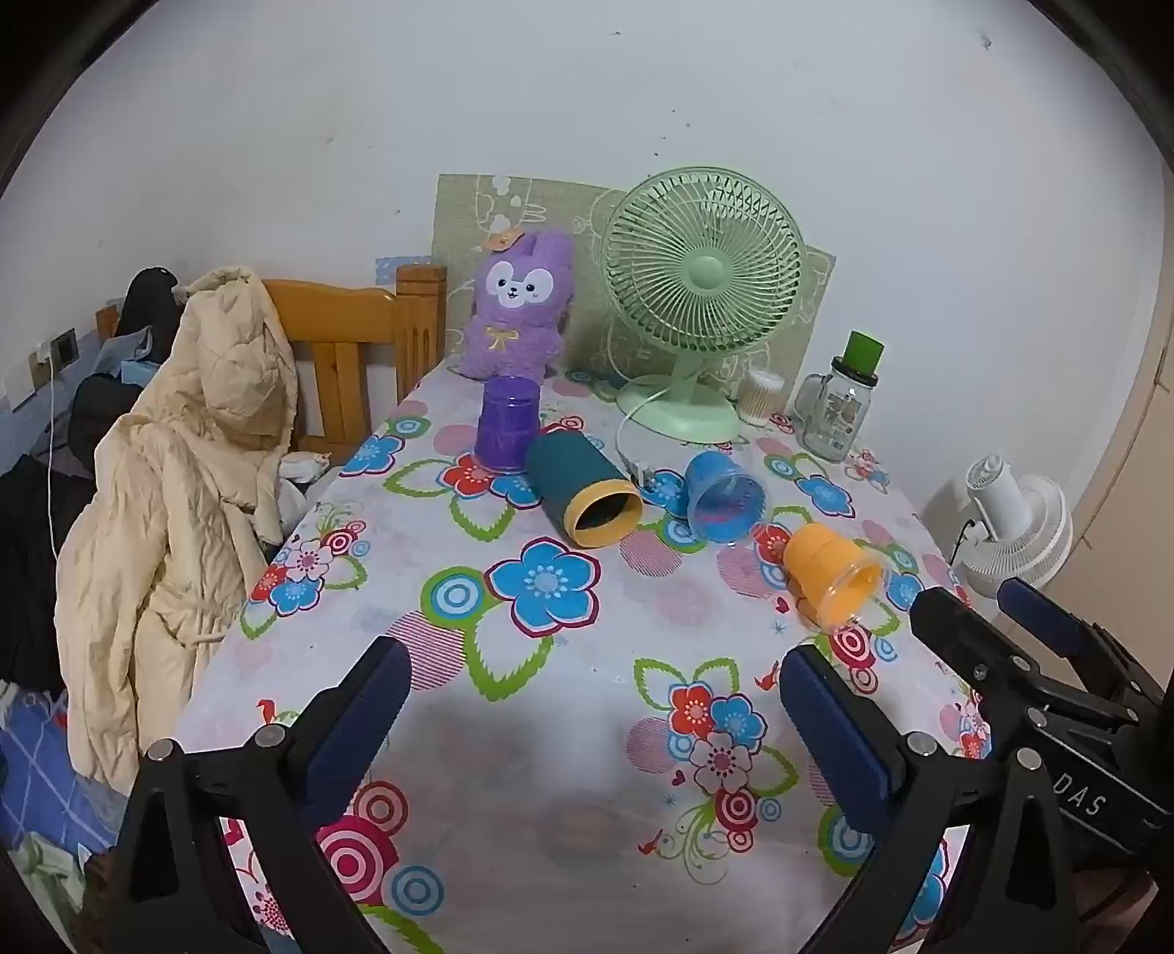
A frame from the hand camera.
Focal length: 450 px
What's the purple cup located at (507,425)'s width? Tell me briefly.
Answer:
Best guess: 5.7 cm.
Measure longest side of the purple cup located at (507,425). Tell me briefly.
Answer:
close to 9.1 cm
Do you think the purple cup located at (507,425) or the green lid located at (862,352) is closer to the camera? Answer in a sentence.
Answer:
It's the purple cup.
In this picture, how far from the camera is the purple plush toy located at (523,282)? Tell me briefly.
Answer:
Estimated at 52.6 cm.
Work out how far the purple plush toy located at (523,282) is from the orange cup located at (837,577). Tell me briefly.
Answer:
roughly 49.4 cm
